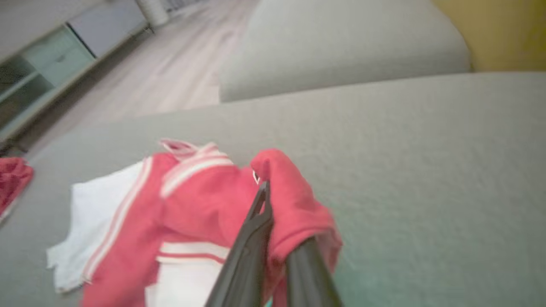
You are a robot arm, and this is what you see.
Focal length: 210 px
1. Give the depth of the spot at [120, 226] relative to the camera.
Approximately 21.7 cm
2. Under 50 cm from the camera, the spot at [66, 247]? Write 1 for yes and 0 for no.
1
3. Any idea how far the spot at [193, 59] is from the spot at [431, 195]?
Approximately 183.7 cm
